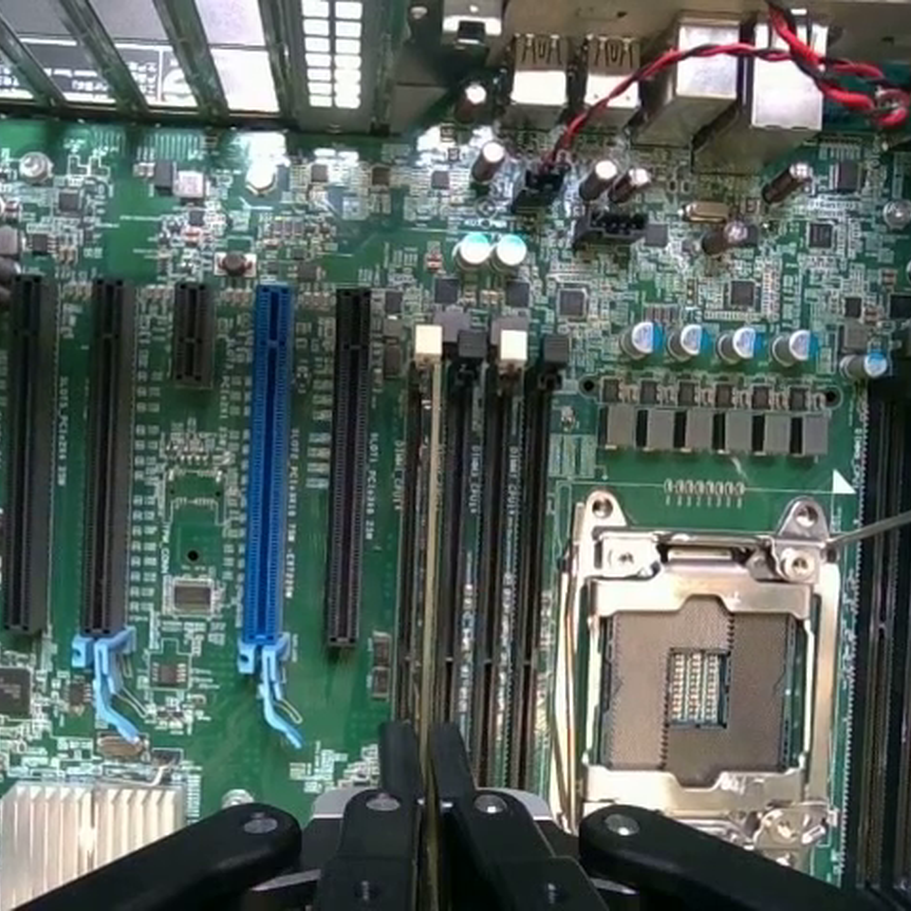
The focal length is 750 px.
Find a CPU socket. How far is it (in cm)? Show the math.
Pixel: (701, 634)
Endpoints: (559, 676), (836, 684)
Size in the image = √((836 - 559)² + (684 - 676)²) = 277 px
Physical size ≈ 7.7 cm
Depth = focal length · physical size / size in the image = 750 · 7.7 / 277 = 20.8 cm
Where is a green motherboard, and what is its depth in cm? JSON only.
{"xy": [152, 209], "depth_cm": 19.6}
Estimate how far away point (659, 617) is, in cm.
19.8
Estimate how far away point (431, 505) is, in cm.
19.4
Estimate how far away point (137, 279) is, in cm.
19.6
